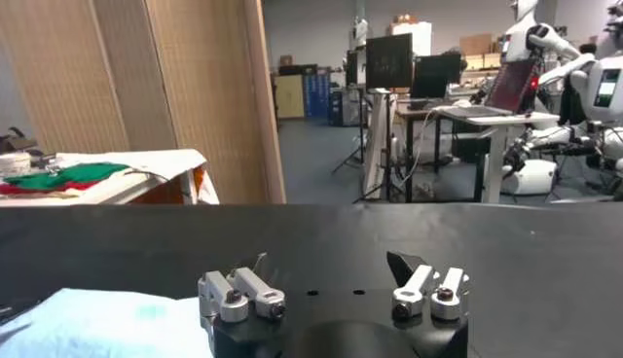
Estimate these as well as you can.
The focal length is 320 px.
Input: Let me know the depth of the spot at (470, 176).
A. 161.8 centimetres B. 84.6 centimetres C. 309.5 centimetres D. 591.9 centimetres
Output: C. 309.5 centimetres
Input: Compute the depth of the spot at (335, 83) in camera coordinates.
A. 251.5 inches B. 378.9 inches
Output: A. 251.5 inches
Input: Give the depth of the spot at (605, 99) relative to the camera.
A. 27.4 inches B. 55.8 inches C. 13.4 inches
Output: B. 55.8 inches
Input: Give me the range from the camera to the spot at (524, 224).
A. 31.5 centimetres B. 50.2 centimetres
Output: B. 50.2 centimetres
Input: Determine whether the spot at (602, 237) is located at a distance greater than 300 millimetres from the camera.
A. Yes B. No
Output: A. Yes
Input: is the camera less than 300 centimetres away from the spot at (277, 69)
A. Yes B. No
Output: B. No
